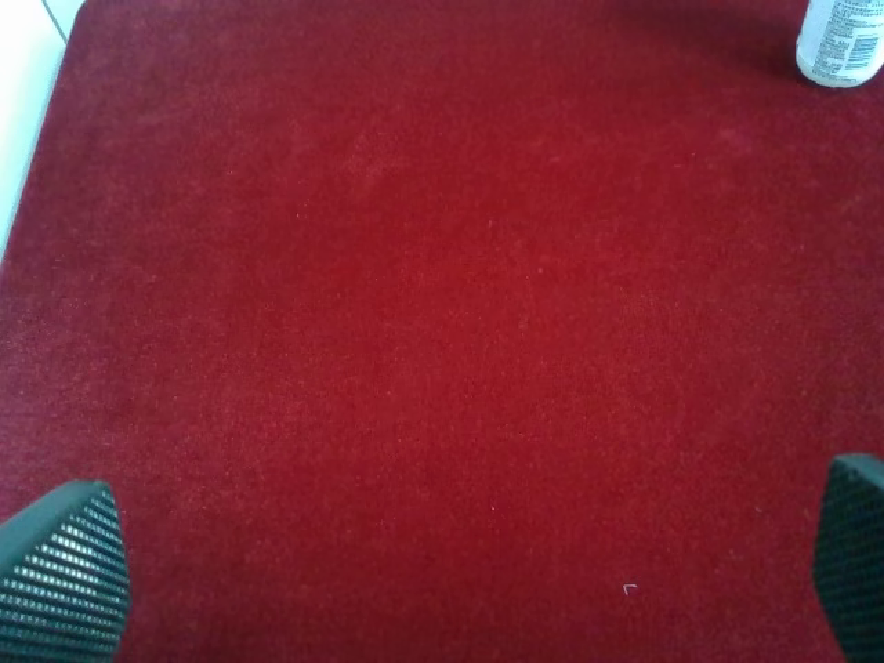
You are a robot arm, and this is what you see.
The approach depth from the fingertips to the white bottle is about 0.39 m.
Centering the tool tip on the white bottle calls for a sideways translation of 0.22 m to the right.
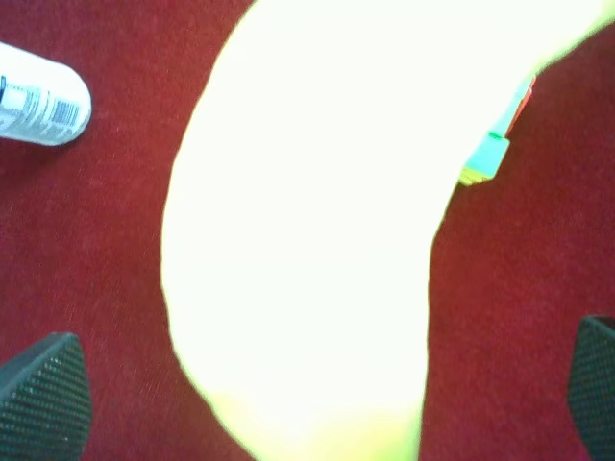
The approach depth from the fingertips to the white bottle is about 0.23 m.
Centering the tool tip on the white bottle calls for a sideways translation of 0.15 m to the left.
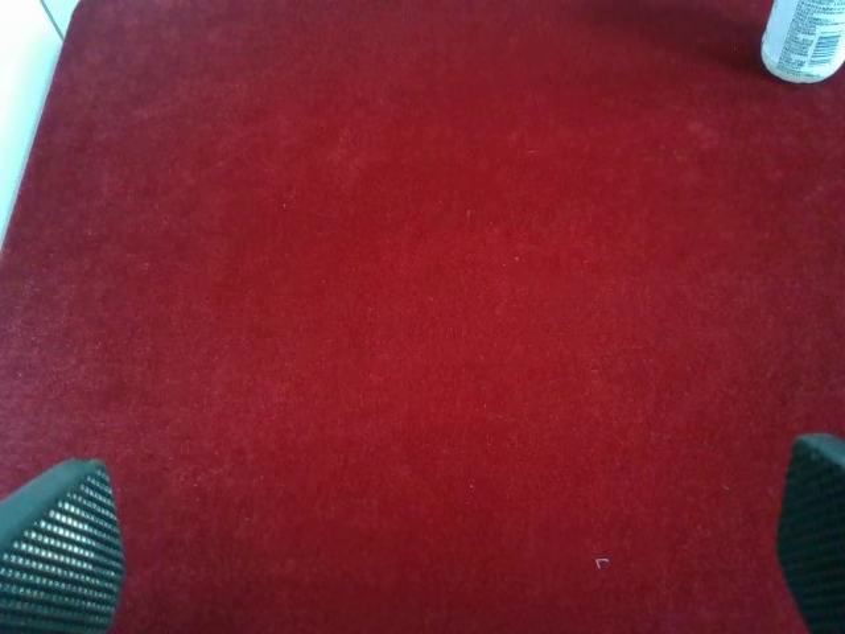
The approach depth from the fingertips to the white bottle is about 0.38 m.
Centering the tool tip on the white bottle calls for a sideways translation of 0.21 m to the right.
